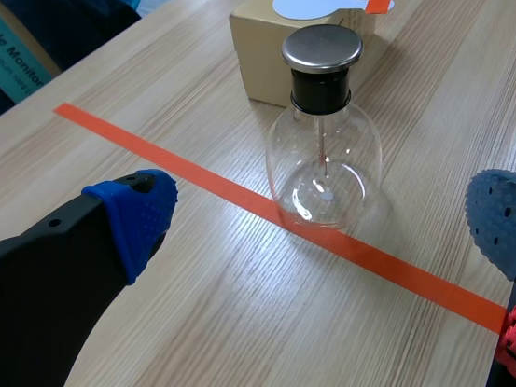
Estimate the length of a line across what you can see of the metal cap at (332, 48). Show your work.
True size ≈ 4.7 cm
Opposite edges: (282, 48), (362, 48)
Size in pixels = 362 - 282 = 80 px
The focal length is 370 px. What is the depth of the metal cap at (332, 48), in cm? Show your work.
Distance from the camera = focal length * true size / size in pixels = 370 * 4.7 / 80 = 21.7 cm
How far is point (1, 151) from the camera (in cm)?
41.7
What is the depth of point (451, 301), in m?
0.263
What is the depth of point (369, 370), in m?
0.243
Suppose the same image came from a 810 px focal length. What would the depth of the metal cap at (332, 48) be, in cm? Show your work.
Distance from the camera = focal length * true size / size in pixels = 810 * 4.7 / 80 = 47.6 cm
